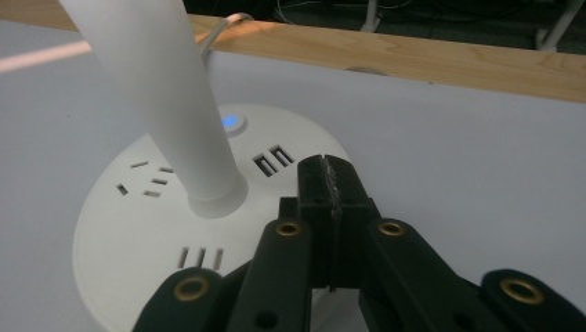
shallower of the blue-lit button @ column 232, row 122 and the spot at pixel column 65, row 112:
The blue-lit button @ column 232, row 122
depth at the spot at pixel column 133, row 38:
0.062 m
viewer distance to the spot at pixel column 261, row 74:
0.230 m
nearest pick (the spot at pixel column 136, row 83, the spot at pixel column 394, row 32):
The spot at pixel column 136, row 83
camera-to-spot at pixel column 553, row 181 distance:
0.152 m
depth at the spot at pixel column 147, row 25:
0.061 m
